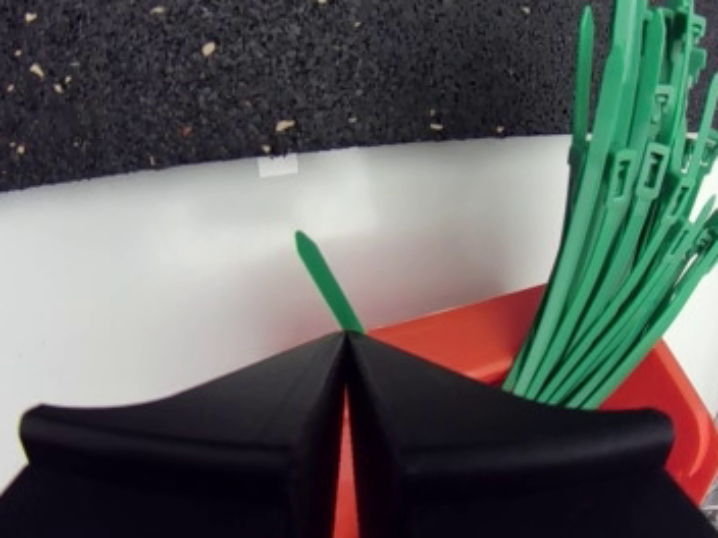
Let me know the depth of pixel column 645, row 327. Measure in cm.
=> About 13.6 cm.
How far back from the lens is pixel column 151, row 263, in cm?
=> About 16.6 cm.
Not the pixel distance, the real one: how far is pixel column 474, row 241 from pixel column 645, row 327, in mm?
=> About 85 mm.
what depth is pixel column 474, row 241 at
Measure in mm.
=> About 198 mm.
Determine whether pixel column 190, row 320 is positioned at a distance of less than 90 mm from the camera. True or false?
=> False.
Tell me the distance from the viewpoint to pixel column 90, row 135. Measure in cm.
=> About 13.5 cm.
